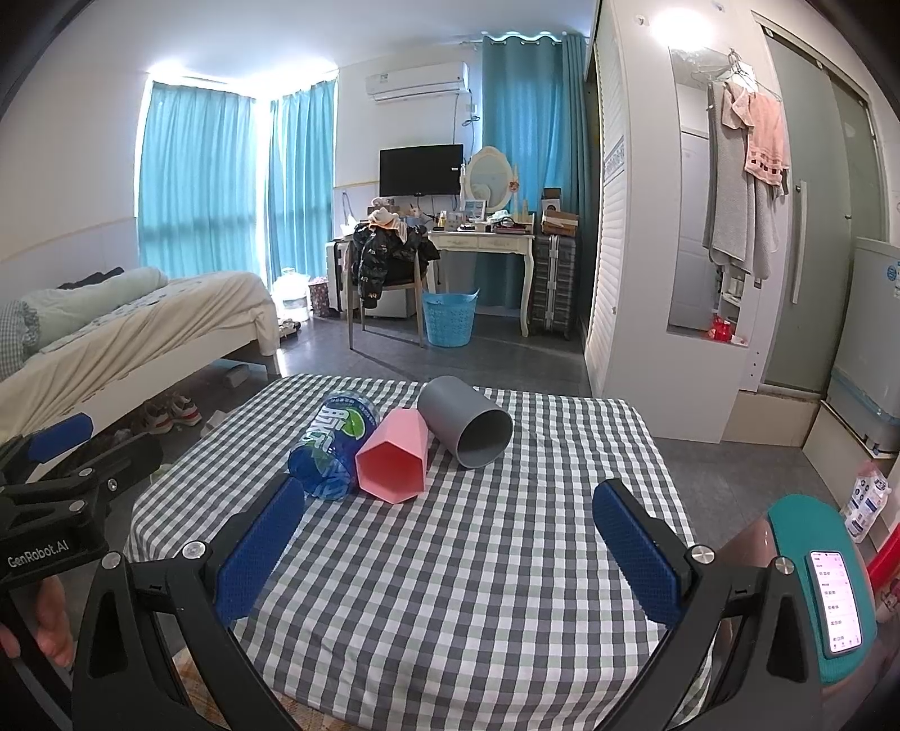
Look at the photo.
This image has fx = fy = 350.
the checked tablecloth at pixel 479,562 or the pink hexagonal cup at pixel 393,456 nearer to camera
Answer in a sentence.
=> Comparing the checked tablecloth at pixel 479,562 with the pink hexagonal cup at pixel 393,456, the nearer to the camera is the checked tablecloth.
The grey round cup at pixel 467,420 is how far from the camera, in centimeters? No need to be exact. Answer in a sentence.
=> The camera is separated from the grey round cup at pixel 467,420 by 34 centimeters.
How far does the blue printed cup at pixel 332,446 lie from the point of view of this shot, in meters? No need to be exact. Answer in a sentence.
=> From where the picture was taken, the blue printed cup at pixel 332,446 is about 0.29 meters away.
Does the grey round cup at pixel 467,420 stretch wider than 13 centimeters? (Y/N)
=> N
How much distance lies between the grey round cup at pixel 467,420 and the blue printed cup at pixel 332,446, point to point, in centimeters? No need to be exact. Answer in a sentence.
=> The direct distance between the grey round cup at pixel 467,420 and the blue printed cup at pixel 332,446 works out to 13 centimeters.
